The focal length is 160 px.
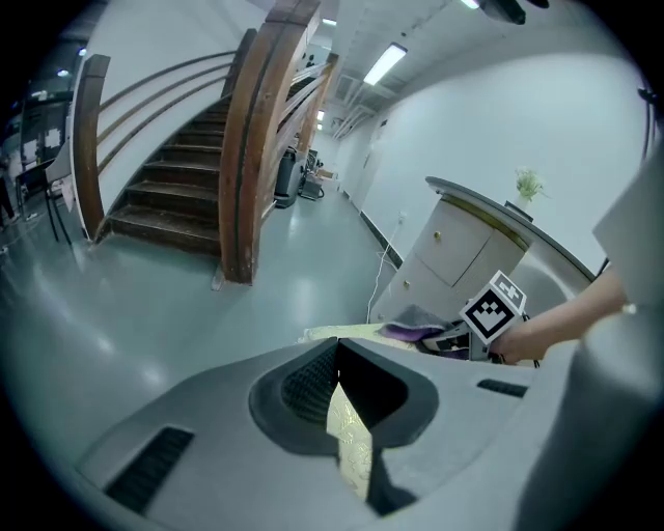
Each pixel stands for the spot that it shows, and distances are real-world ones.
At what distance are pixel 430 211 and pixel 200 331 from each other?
171.7 centimetres

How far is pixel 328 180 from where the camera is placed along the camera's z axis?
475.3cm

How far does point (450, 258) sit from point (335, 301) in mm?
644

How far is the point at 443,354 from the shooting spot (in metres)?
0.227

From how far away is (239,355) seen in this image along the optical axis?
500 millimetres

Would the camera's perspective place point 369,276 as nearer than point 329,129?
Yes

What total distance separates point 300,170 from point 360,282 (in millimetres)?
1645

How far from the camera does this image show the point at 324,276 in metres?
1.065

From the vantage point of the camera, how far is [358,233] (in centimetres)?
194.4

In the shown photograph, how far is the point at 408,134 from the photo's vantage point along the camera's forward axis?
1596 mm

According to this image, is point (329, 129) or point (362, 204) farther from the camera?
point (329, 129)

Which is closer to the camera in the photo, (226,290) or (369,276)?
(226,290)

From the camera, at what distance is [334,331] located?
0.879 feet

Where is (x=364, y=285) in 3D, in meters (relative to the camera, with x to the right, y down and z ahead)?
(0.214, 0.168, 1.120)

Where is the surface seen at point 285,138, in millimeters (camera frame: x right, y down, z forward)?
(-472, -1189, 1226)

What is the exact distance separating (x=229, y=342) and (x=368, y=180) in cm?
295.2

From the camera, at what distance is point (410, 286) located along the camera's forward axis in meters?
0.584
